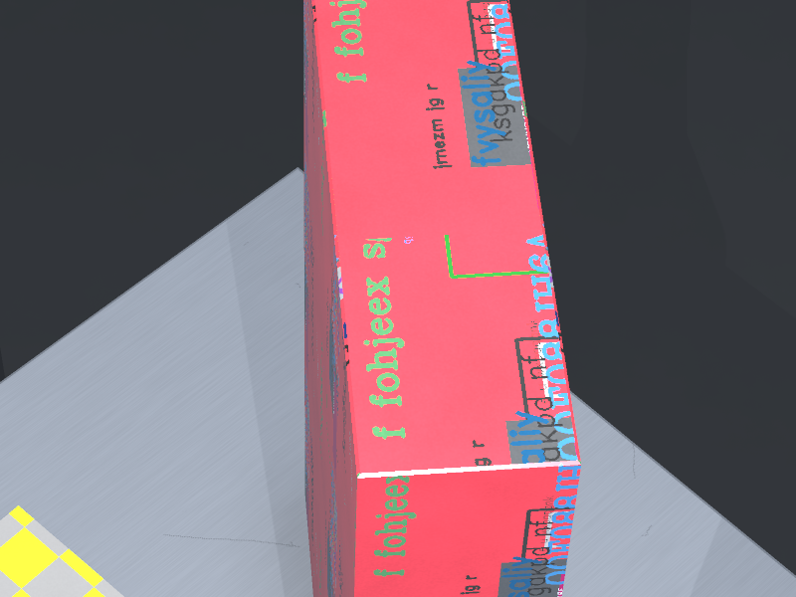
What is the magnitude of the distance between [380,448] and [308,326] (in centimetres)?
23.3

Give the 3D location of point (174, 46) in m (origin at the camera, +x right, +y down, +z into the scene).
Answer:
(-0.190, -0.214, 2.263)

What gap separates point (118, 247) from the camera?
6.995 ft

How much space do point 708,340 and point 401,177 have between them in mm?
1426

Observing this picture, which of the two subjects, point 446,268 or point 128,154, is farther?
point 128,154

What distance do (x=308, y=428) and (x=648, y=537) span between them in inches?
5.78

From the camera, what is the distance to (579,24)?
2.29m

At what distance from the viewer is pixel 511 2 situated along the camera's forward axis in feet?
7.56

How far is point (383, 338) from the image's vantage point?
2.157ft

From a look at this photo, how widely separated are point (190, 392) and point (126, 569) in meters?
0.08

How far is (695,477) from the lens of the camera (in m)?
2.02

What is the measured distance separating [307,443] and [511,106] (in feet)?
0.85

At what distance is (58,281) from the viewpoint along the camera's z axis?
2.11 metres

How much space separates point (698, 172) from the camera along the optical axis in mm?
2195

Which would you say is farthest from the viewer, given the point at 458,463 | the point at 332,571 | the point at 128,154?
the point at 128,154

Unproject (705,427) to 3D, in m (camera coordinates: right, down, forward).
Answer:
(0.236, 0.099, 2.042)

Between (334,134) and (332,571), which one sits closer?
(334,134)

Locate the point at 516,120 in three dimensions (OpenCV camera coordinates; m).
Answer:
(0.031, -0.047, 0.701)

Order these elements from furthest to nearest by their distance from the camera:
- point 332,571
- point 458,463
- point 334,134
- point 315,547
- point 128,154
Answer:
point 128,154 > point 315,547 > point 332,571 > point 334,134 > point 458,463

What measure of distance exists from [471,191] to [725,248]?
148.2 cm

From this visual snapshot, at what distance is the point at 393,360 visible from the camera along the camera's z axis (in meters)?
0.65

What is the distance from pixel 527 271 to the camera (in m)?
0.67

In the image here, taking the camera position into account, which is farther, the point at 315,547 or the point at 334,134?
the point at 315,547
